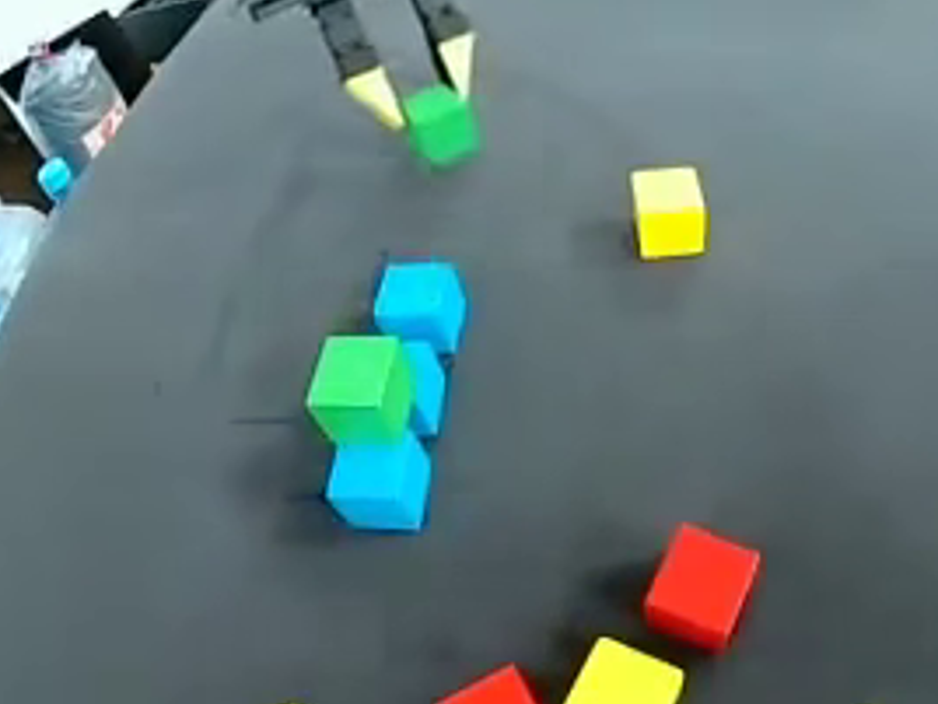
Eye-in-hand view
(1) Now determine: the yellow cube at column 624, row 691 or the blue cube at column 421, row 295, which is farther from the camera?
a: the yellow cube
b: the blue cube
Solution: b
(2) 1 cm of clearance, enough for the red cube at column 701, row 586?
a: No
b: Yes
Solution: a
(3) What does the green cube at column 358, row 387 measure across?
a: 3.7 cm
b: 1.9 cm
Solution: a
